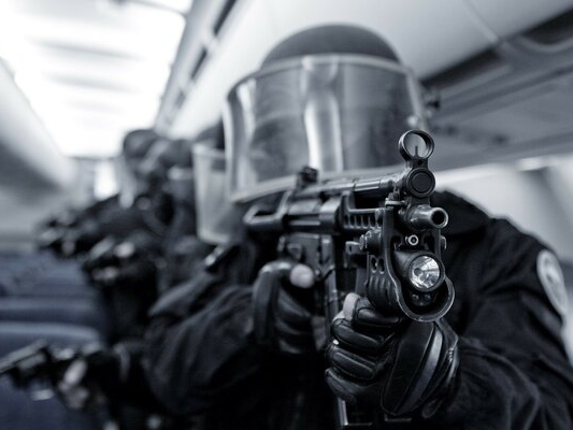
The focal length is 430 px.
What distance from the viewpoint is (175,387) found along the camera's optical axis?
100 centimetres

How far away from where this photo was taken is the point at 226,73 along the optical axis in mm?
2193

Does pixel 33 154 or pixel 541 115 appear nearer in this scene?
pixel 541 115

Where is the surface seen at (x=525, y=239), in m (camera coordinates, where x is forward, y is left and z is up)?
(0.85, -0.46, -0.05)

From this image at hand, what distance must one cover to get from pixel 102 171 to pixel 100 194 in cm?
44

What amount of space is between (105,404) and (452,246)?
1.19 metres

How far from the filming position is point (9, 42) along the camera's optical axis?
2.34m

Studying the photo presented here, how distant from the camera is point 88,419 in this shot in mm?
1240

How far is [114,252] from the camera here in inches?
93.8

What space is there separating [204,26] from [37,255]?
595 centimetres

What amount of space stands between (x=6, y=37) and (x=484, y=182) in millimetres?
2557

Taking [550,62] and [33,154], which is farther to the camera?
[33,154]

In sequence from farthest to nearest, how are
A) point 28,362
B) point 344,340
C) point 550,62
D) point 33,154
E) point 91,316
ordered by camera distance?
point 33,154 → point 91,316 → point 28,362 → point 550,62 → point 344,340

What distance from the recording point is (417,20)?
108cm

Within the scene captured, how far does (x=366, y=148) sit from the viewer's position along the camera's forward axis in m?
0.89

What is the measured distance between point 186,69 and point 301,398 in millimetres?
2383

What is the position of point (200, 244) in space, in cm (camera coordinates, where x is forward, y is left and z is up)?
(178, 36, -12)

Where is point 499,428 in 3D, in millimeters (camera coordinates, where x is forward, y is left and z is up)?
(625, -305, -306)

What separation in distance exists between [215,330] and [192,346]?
0.09 metres

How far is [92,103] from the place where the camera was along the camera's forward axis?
3.93 metres

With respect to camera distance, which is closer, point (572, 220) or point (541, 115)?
point (541, 115)

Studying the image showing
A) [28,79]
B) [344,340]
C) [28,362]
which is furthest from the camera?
[28,79]

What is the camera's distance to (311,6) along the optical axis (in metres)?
1.29
